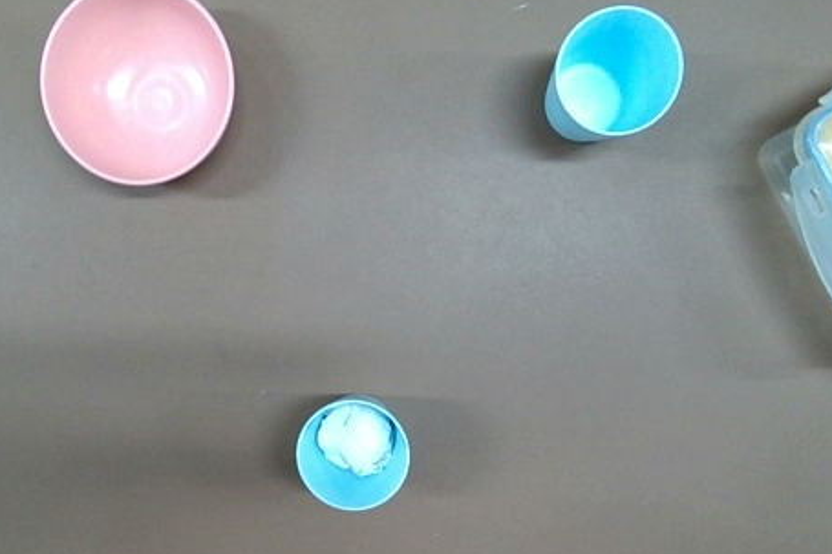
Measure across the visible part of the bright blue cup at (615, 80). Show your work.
Real span: about 8.7 cm
Opposite edges: (615, 6), (615, 136)
Span in the image = 136 - 6 = 130 px
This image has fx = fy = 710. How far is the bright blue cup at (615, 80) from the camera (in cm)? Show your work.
Distance = focal length * real span / span in the image = 710 * 8.7 / 130 = 47.5 cm
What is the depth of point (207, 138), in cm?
49.8
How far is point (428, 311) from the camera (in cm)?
53.3
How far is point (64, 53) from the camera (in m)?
0.486
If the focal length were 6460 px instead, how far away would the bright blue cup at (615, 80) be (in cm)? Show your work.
Distance = focal length * real span / span in the image = 6460 * 8.7 / 130 = 432.3 cm
